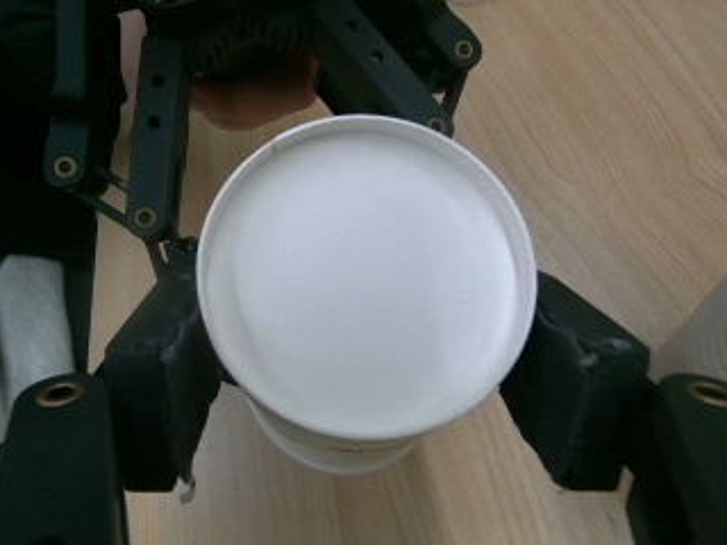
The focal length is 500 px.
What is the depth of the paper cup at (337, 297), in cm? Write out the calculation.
True size: about 5.3 cm
Edge pixels: (229, 369), (503, 187)
Apparent size = sqrt((503 - 229)^2 + (369 - 187)^2) = 329 px
Depth = focal length * true size / apparent size = 500 * 5.3 / 329 = 8.1 cm
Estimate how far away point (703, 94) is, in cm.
23.7
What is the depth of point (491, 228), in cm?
8.3
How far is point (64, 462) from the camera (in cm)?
5.8
